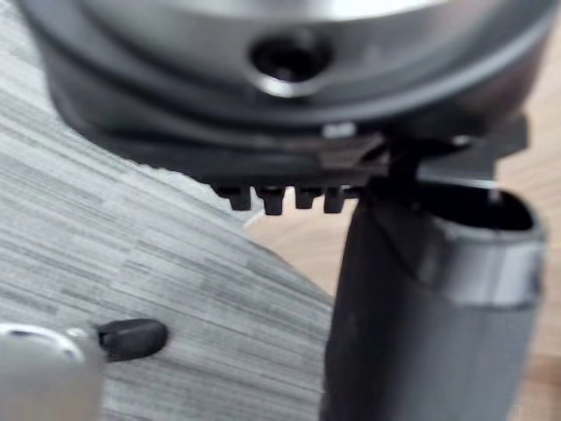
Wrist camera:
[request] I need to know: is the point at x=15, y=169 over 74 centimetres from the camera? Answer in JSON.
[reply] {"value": false}
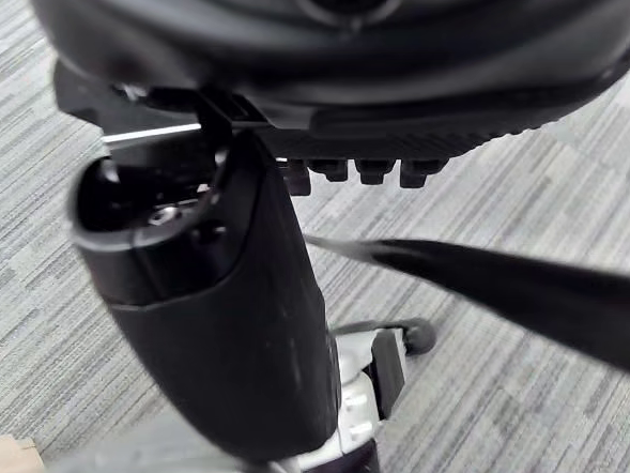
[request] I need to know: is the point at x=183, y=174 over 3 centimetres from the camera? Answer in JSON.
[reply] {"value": true}
